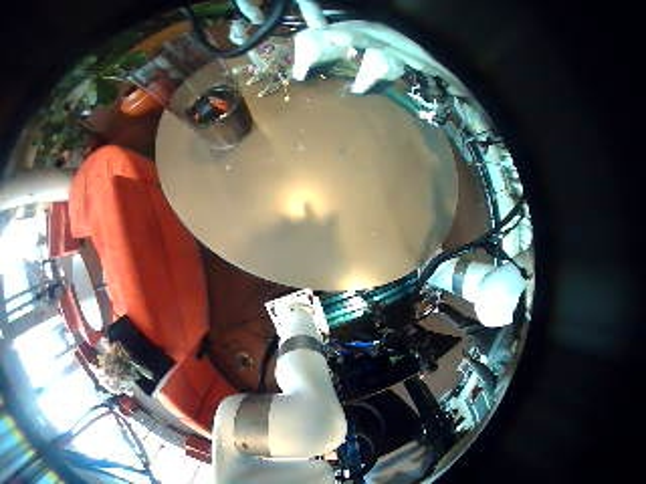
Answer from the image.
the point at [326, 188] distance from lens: 10.2 in
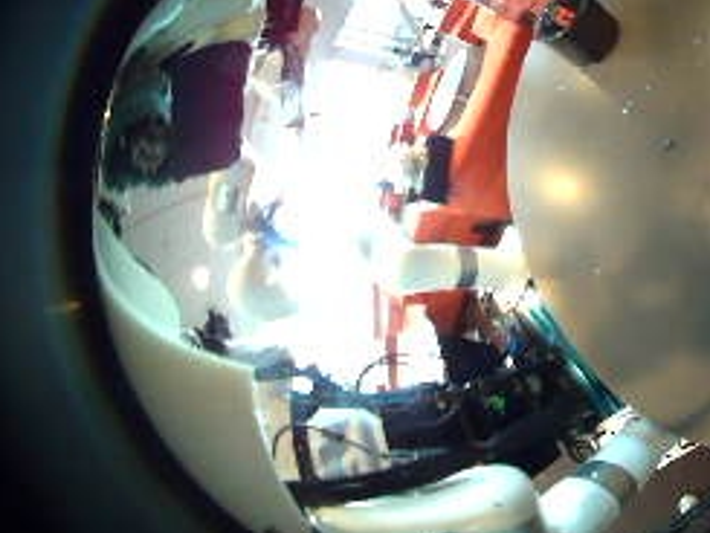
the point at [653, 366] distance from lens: 3.0 in
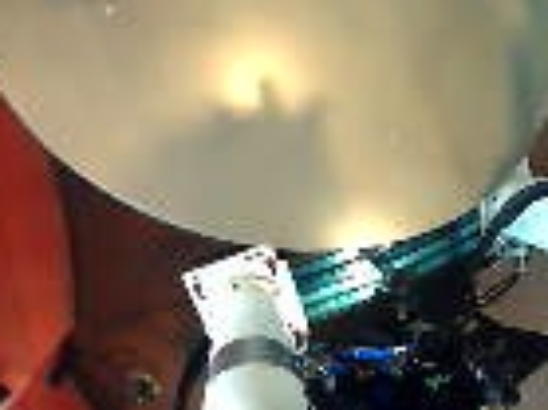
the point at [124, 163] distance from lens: 11.0 in
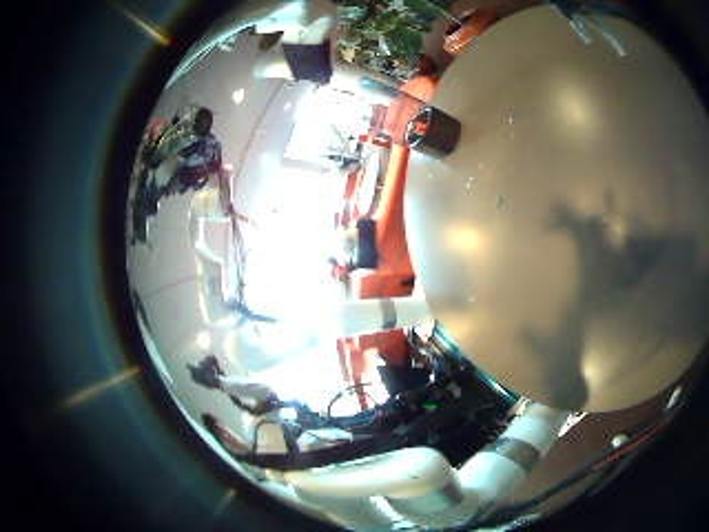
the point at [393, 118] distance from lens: 11.2 in
